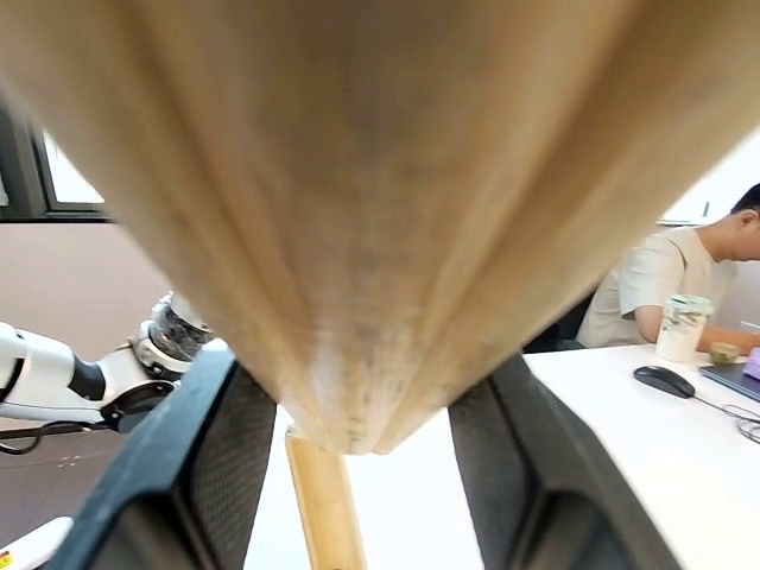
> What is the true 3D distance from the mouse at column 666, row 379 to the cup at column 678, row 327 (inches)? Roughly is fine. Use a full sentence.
Measured point to point, the mouse at column 666, row 379 and the cup at column 678, row 327 are 7 in apart.
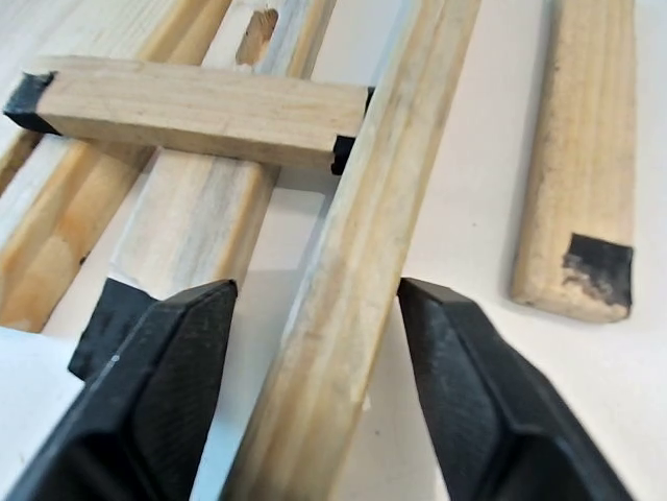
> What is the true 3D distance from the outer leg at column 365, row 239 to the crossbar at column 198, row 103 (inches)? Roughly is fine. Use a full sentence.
Measured point to point, the outer leg at column 365, row 239 and the crossbar at column 198, row 103 are 3 in apart.
